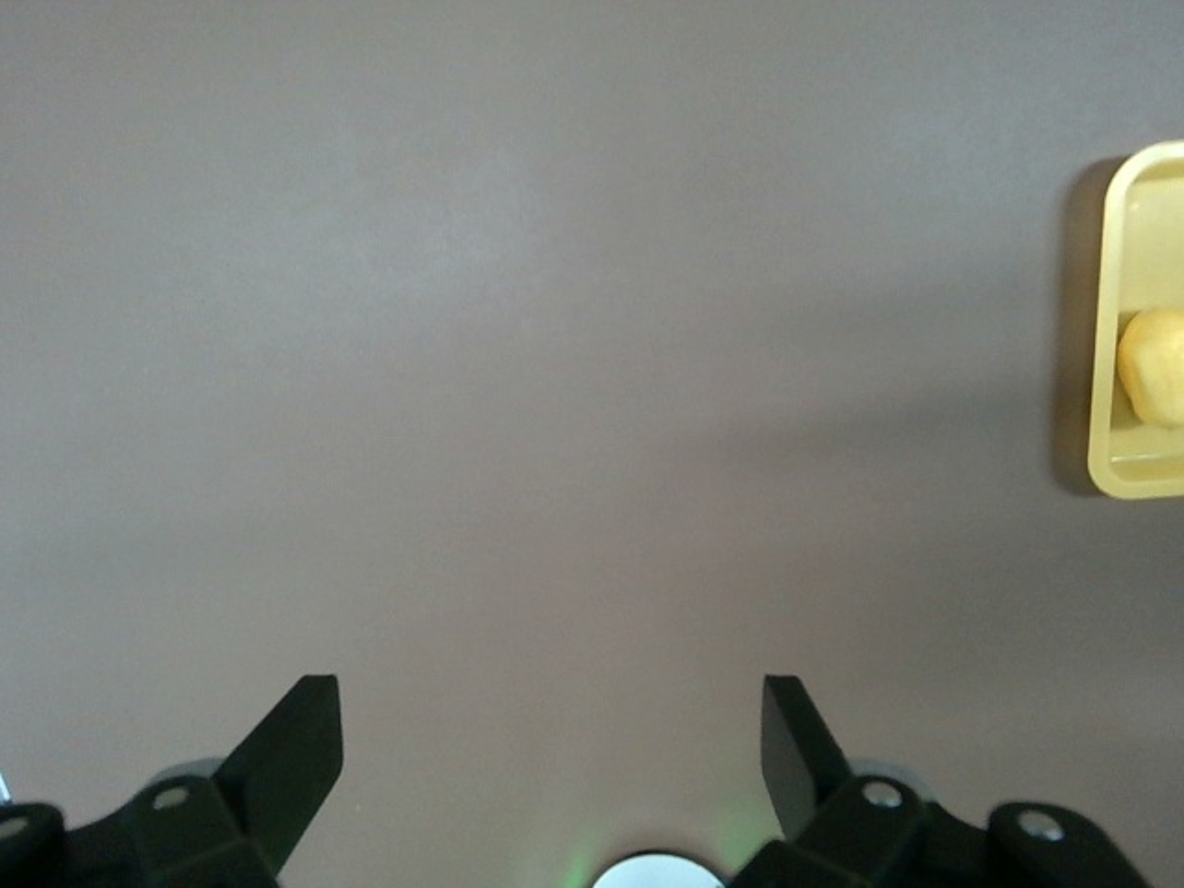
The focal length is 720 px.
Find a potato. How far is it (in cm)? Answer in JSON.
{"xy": [1157, 365], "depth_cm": 52.0}
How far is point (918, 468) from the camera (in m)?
0.587
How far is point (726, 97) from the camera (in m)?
0.535
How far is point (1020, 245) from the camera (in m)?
0.541
